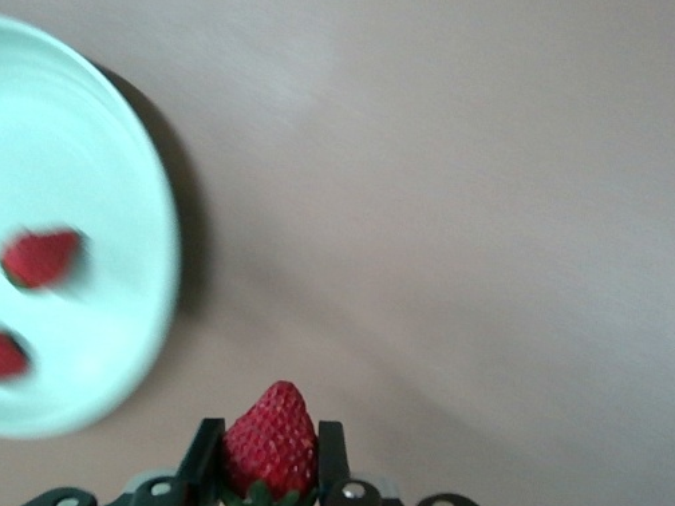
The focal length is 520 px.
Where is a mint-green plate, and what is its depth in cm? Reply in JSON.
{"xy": [31, 121], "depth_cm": 25.4}
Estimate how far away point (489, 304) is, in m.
0.228
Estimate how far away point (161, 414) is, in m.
0.270
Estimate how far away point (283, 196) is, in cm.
23.9
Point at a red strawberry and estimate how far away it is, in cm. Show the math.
Position in the image: (269, 445)
Edge pixels: (221, 451), (318, 451)
Size in pixels = 318 − 221 = 97 px
Real size ≈ 2.6 cm
Distance = focal length × real size ÷ size in pixels = 520 × 2.6 ÷ 97 = 13.9 cm
